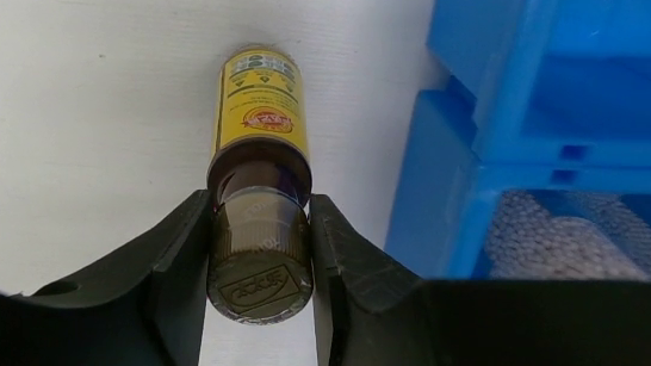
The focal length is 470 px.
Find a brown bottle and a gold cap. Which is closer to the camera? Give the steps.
Brown bottle: at (259, 173), depth: about 14.1 cm
Gold cap: at (259, 268), depth: about 11.4 cm
Comparison: 11.4 < 14.1
Answer: gold cap
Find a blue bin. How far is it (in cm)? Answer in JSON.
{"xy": [551, 24], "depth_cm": 15.8}
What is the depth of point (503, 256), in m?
0.22
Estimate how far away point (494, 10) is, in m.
0.18
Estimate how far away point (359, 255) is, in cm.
9.2
